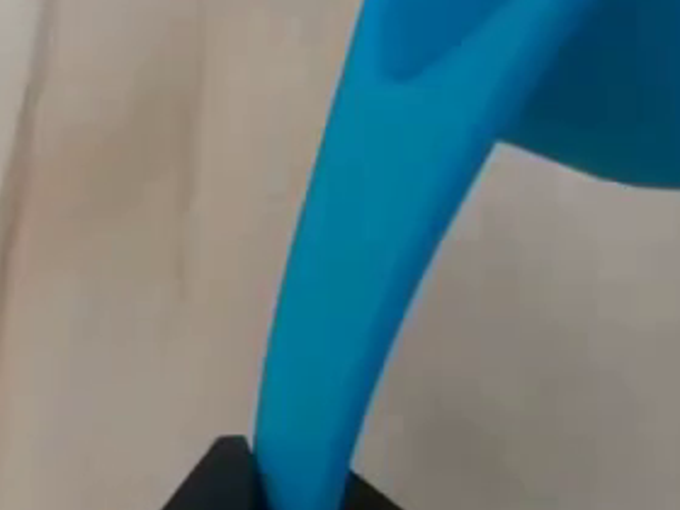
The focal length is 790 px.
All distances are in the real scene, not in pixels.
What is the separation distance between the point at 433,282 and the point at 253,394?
4.3 cm

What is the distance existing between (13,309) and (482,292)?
105mm

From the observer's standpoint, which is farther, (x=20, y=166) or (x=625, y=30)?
(x=20, y=166)

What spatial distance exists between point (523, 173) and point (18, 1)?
6.40 inches

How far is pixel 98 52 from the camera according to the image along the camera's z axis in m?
0.22

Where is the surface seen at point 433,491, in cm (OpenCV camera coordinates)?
(1.6, 4.2, 14.4)

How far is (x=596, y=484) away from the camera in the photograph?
0.466 feet

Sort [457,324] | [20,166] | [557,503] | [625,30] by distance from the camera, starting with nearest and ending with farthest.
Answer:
1. [625,30]
2. [557,503]
3. [457,324]
4. [20,166]

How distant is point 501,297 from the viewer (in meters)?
0.16

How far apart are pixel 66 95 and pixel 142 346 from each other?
8.5 centimetres

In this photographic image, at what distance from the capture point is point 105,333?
0.17 m

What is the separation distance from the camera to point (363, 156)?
0.09m

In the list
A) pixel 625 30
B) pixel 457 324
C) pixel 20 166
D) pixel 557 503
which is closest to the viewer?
pixel 625 30

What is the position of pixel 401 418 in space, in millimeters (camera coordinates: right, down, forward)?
(11, 31, 152)

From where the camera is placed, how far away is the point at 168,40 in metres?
0.22

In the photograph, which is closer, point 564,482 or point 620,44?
point 620,44

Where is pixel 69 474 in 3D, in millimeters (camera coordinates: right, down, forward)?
(-56, 45, 153)

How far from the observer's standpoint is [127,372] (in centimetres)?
16.4

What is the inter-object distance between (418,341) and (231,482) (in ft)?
0.26

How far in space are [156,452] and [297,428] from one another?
0.265 ft

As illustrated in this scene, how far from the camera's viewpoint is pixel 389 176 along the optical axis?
0.08 m

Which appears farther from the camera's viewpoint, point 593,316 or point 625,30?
point 593,316

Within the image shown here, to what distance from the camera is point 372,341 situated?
0.07 m
